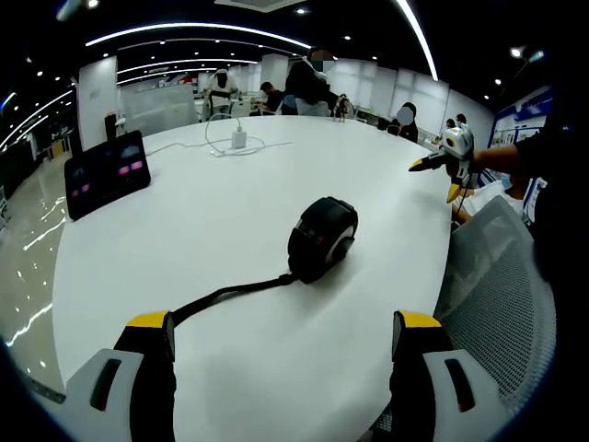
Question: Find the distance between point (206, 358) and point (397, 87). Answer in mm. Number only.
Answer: 6206

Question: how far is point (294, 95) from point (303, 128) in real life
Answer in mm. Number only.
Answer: 724

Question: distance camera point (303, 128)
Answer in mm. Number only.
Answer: 960

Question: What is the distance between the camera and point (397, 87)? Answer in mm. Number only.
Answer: 3809

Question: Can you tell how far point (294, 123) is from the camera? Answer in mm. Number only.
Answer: 1054

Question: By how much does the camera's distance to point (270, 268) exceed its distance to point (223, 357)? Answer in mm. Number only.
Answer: 94

